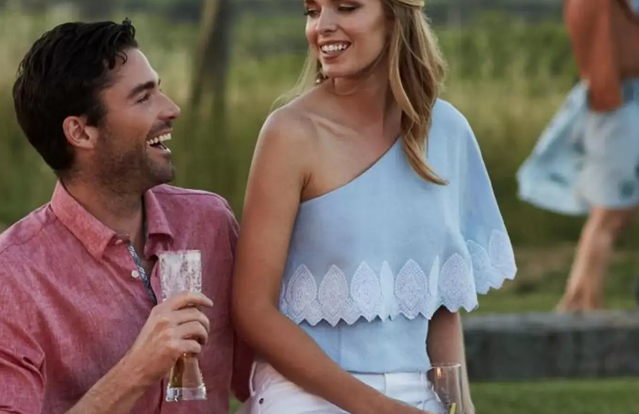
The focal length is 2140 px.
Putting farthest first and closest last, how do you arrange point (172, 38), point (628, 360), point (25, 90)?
point (172, 38) → point (628, 360) → point (25, 90)

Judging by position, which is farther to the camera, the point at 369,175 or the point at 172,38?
the point at 172,38

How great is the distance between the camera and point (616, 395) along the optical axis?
767cm

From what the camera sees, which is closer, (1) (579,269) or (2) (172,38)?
(1) (579,269)

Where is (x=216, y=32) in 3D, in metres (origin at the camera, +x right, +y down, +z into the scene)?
(-0.57, -0.97, 11.90)

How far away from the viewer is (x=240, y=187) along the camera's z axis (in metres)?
11.0

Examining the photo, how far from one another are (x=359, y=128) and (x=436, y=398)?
0.55 meters

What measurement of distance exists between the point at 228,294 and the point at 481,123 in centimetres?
841

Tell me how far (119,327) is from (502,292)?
7.03m

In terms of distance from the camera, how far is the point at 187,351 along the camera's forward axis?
3.44 m

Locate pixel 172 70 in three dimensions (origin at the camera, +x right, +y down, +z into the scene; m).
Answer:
(-0.85, -0.79, 12.41)

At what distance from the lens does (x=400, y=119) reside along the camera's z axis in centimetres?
416

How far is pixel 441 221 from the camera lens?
410cm

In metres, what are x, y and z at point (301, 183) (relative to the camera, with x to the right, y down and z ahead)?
(-0.03, -0.04, 4.04)

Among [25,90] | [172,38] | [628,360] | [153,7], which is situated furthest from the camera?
[153,7]

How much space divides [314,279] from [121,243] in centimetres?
41

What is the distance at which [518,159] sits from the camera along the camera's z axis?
12091mm

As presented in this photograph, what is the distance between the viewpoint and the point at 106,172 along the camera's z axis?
3797 mm

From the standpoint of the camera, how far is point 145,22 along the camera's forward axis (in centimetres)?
1558

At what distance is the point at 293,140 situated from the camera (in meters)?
4.04

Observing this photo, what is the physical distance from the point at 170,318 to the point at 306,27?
32.0 inches

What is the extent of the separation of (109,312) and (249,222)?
1.21 ft

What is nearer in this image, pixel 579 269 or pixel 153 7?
pixel 579 269
